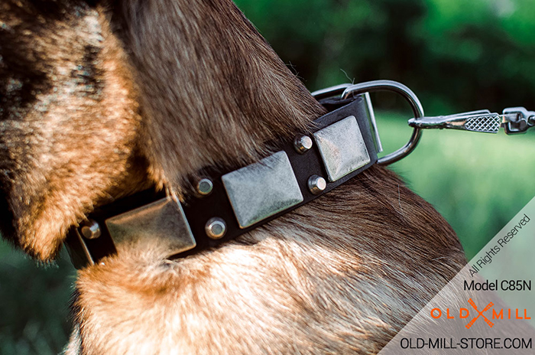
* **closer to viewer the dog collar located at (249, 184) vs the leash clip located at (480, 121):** The dog collar.
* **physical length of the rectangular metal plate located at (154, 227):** 43 millimeters.
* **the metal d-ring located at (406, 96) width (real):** 49 millimeters.
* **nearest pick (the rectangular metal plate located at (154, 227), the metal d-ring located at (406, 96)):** The rectangular metal plate.
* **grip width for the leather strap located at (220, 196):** 33 millimeters.
